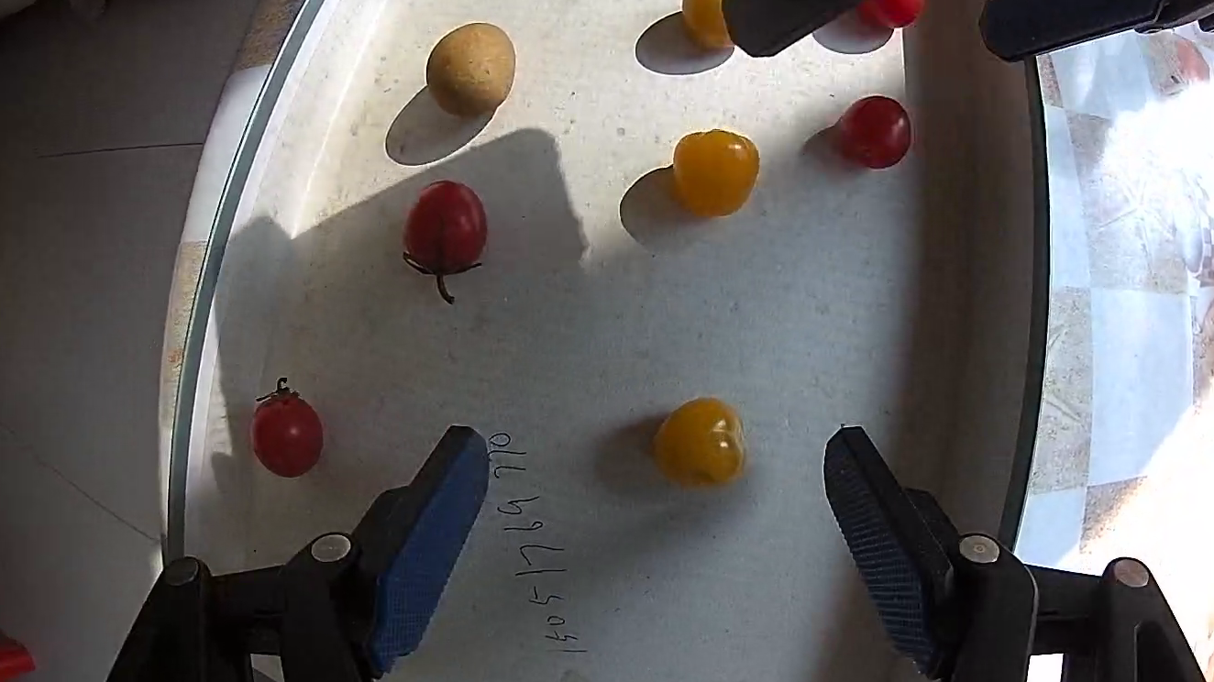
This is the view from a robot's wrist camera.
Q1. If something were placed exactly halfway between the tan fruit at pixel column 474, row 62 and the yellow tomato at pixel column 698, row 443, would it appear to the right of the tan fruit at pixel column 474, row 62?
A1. yes

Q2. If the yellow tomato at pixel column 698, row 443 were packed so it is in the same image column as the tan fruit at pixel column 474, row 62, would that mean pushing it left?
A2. yes

